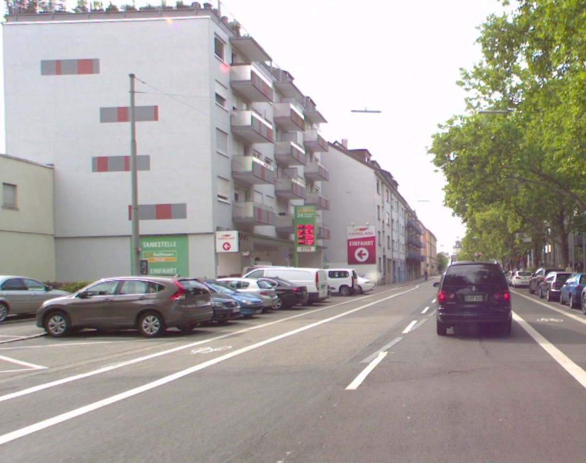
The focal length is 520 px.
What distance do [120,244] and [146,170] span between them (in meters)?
4.50

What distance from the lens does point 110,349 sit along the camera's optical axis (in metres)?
13.4

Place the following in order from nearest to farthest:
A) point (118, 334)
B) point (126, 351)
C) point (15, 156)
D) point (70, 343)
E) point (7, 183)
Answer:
point (126, 351), point (70, 343), point (118, 334), point (7, 183), point (15, 156)

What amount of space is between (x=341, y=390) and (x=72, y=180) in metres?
31.6

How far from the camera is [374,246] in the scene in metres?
55.2

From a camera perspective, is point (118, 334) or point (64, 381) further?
point (118, 334)

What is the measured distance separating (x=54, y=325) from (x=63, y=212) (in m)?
20.3

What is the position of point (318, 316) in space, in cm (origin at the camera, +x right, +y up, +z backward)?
(106, -307, -1951)

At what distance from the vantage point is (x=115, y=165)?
34582 mm

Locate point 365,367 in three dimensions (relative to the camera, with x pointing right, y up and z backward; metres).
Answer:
(1.14, -2.06, -7.91)

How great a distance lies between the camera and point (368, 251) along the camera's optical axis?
55318mm

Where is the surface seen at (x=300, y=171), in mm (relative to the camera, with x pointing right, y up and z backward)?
(1252, 5231, -48579)

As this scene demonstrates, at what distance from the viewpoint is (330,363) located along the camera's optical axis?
8581 millimetres

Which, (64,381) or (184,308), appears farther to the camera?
(184,308)

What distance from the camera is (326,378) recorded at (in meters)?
7.35

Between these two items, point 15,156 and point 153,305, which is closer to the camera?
point 153,305

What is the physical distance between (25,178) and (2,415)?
29053 mm

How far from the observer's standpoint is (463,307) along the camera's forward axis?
34.3 ft

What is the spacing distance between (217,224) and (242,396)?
26.6 m

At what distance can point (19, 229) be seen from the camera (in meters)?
33.4

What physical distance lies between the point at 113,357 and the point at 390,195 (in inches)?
2227

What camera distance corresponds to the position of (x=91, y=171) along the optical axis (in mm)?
34988

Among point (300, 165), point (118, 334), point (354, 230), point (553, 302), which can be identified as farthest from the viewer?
point (354, 230)
